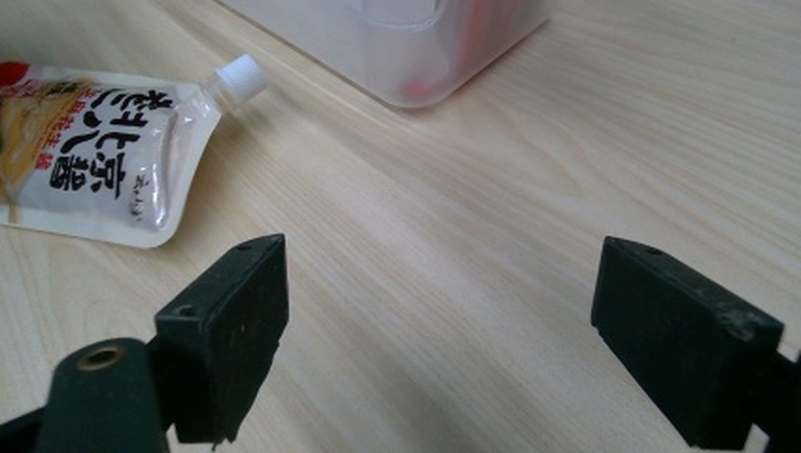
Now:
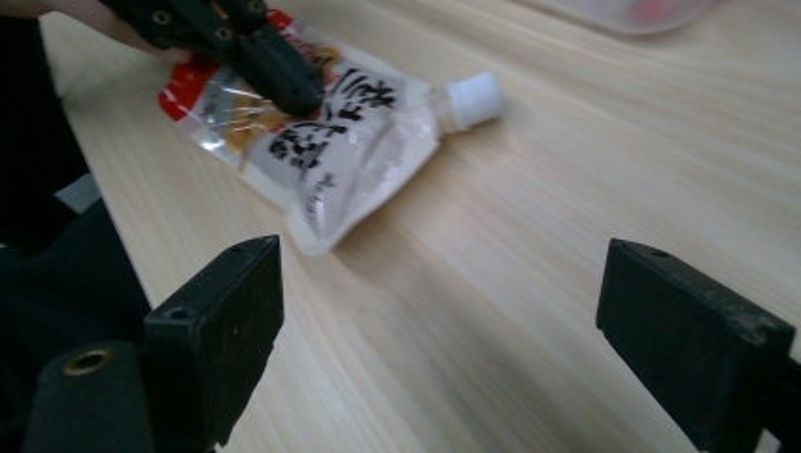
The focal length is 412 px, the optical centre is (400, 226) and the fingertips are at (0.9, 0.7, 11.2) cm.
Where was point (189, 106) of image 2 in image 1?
out of view
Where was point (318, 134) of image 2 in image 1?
[108, 150]
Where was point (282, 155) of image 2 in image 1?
[77, 185]
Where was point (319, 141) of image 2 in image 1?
[115, 155]
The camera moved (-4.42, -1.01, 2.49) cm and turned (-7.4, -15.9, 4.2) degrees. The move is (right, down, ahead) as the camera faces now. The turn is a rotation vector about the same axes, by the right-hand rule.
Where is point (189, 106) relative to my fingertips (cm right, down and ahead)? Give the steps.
Match in image 1: out of view, so can't triangulate
Depth ≈ 20.0 cm
Right of the camera = (x - centre x) * depth / focal length = (189 - 400) * 20.0 / 412 = -10.2 cm
Down from the camera = (y - centre y) * depth / focal length = (106 - 226) * 20.0 / 412 = -5.8 cm
Offset = (right, down, depth) - fingertips = (-10.2, -5.8, 20.0) - (0.9, 0.7, 11.2) = (-11.1, -6.5, 8.8) cm
Would closing now pinch that exact spot? no
